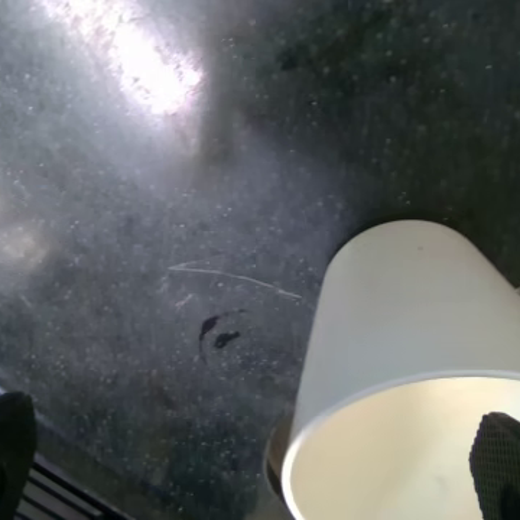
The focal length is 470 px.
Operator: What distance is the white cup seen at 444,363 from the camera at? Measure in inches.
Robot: 3.5 in
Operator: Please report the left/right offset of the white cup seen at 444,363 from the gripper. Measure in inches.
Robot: Right 1.4 in
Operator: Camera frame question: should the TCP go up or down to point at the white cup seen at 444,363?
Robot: Up
